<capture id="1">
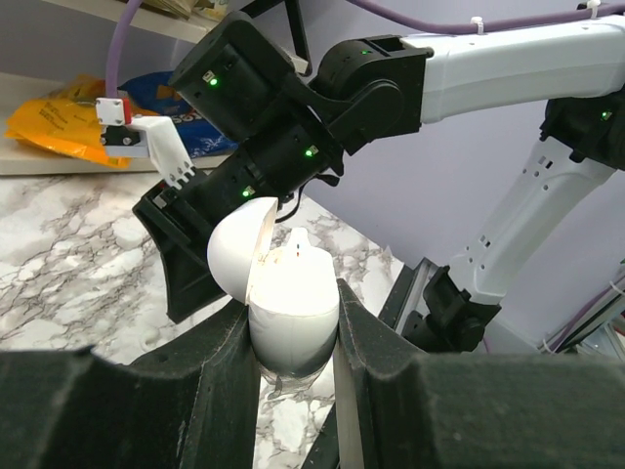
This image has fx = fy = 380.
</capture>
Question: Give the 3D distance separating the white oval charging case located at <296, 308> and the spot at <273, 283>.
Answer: 1.1 centimetres

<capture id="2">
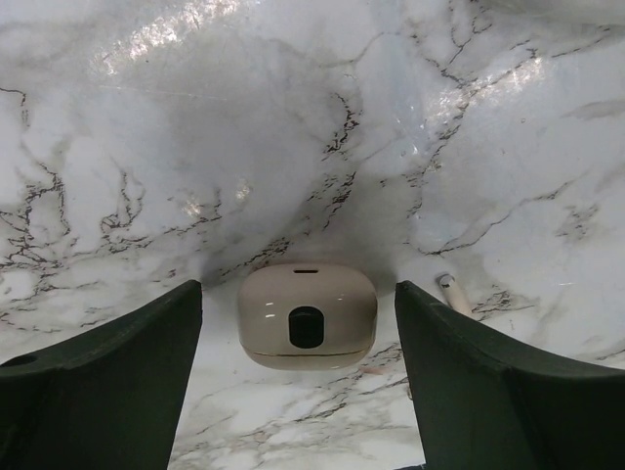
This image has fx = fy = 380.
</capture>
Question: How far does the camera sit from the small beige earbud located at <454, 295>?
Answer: 15.6 centimetres

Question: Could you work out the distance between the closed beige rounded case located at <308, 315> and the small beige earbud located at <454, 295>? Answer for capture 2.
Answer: 6.4 centimetres

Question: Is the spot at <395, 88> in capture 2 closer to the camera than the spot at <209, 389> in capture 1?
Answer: no

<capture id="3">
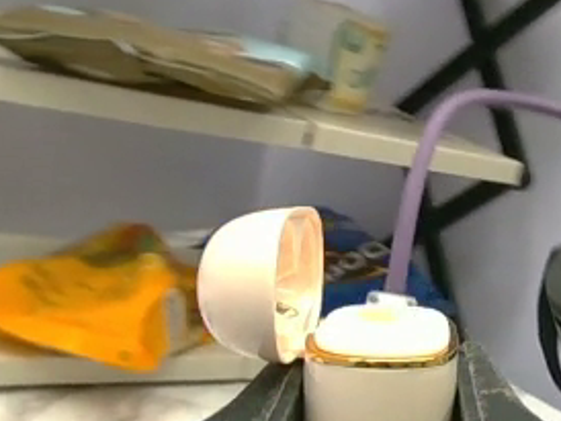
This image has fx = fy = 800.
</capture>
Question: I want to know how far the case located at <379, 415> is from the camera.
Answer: 10.7 centimetres

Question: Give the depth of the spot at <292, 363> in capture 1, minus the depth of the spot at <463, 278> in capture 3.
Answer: -82.6 centimetres

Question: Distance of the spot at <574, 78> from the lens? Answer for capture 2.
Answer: 11.4 centimetres

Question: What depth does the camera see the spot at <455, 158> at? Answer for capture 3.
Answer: 71.6 centimetres

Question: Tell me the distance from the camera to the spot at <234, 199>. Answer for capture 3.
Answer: 105.5 centimetres

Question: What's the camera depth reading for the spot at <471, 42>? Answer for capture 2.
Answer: 10.9 centimetres

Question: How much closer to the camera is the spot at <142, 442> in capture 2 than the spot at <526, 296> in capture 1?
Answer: 65.1 centimetres

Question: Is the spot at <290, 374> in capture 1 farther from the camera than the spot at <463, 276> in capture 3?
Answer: no

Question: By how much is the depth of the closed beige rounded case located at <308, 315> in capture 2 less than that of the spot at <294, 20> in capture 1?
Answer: 59.5 centimetres

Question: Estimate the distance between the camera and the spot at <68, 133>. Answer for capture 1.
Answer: 46.9 centimetres

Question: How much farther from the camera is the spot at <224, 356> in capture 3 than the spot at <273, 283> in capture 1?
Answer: 58.3 centimetres

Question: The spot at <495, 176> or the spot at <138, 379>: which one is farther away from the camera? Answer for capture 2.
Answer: the spot at <495, 176>

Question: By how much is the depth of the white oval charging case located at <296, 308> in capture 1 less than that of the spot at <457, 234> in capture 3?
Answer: 83.4 centimetres

